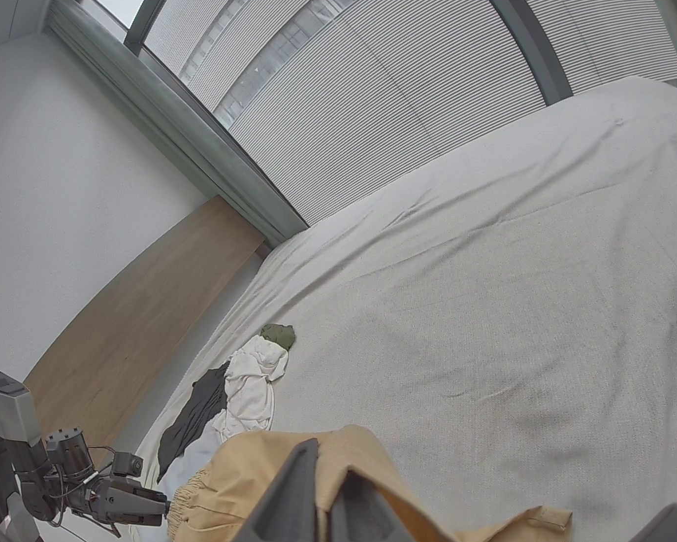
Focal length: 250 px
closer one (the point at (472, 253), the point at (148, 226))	the point at (472, 253)
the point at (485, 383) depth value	0.233 metres
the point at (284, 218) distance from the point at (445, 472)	1.357 metres
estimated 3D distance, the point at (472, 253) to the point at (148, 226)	1.350 metres
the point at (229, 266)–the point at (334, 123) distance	0.874 metres
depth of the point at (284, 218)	1.391 metres
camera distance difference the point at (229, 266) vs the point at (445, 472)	1.072 metres
